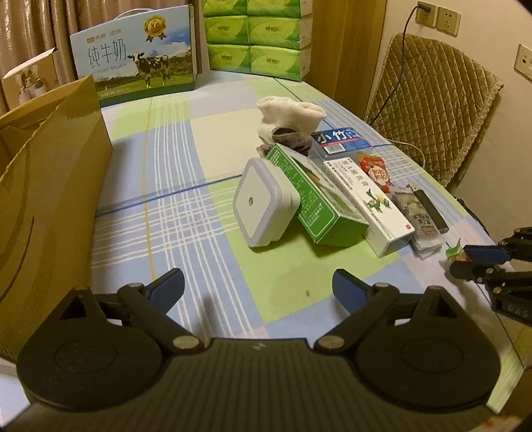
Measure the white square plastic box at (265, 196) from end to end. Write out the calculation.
True span: about 6.8 cm
Opposite edges: (243, 235), (281, 170)
Span in pixels = sqrt((281 - 243)^2 + (235 - 170)^2) = 75 px
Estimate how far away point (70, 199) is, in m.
0.186
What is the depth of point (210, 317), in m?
0.179
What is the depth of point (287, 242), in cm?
23.2
